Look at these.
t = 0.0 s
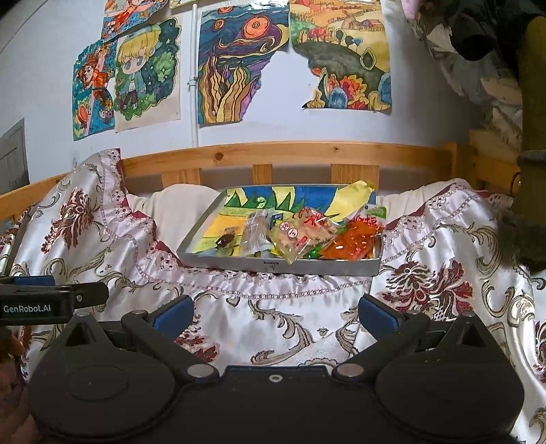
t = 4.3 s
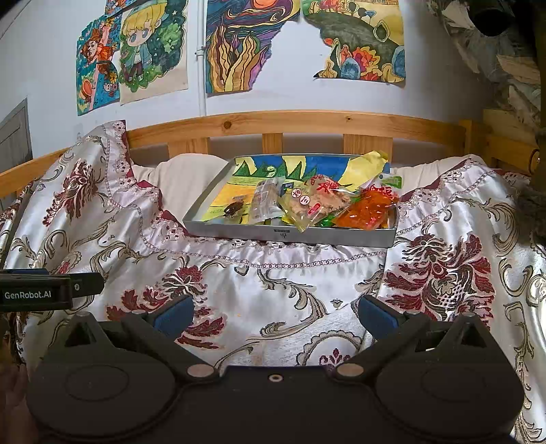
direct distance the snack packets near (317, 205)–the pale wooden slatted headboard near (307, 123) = 10.7 inches
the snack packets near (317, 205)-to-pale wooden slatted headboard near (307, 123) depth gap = 6.7 inches
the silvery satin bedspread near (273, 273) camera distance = 12.9 inches
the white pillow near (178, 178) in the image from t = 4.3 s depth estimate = 21.3 inches
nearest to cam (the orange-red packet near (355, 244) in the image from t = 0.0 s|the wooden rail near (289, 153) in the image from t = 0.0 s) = The orange-red packet
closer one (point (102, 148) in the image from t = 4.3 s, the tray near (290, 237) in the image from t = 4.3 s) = The tray near (290, 237) in the image from t = 4.3 s
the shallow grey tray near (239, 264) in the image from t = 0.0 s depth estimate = 16.4 inches
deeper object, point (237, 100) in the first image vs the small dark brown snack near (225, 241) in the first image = Point (237, 100) in the first image
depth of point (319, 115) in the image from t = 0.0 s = 23.6 inches
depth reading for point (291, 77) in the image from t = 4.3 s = 21.8 inches
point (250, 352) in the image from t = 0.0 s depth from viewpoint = 10.3 inches
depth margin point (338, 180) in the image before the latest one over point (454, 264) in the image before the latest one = 12.3 inches
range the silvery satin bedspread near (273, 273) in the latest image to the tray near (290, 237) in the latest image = 3.0 inches
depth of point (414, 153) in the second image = 20.8 inches
